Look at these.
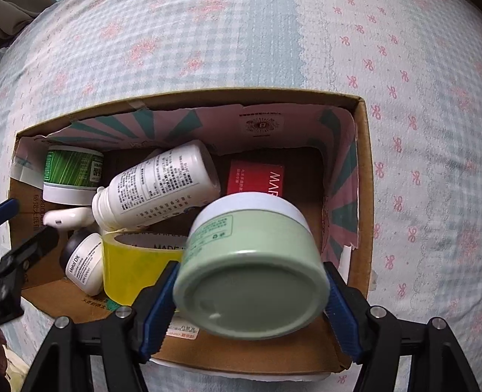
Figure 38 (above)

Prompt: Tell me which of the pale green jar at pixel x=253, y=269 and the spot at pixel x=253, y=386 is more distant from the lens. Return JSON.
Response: {"answer": "spot at pixel x=253, y=386"}

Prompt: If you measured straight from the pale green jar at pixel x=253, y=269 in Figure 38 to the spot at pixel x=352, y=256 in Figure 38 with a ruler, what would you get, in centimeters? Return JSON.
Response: {"answer_cm": 6.6}

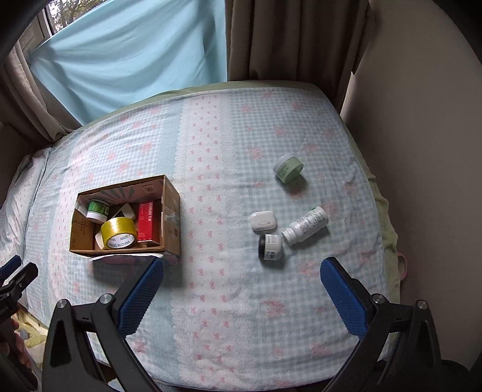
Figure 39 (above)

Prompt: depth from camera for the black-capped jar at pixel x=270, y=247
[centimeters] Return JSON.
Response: {"answer_cm": 36.4}

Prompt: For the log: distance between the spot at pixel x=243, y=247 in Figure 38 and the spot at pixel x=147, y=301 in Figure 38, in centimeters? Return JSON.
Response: {"answer_cm": 4.7}

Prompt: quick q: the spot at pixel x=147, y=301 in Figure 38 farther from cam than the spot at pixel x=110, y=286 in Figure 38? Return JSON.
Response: {"answer": false}

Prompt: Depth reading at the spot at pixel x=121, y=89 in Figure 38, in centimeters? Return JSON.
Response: {"answer_cm": 23.2}

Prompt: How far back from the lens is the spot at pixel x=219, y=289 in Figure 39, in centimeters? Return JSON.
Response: {"answer_cm": 37.3}

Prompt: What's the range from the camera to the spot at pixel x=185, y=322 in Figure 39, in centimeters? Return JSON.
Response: {"answer_cm": 34.1}

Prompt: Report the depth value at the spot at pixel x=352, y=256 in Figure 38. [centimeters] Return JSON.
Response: {"answer_cm": 11.3}

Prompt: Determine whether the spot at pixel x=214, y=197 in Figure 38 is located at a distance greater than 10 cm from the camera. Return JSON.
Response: {"answer": true}

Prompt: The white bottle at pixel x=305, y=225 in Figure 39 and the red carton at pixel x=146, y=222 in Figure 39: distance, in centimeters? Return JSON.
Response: {"answer_cm": 36.3}

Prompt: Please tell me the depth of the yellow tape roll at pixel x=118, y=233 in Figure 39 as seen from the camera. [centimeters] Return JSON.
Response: {"answer_cm": 35.1}

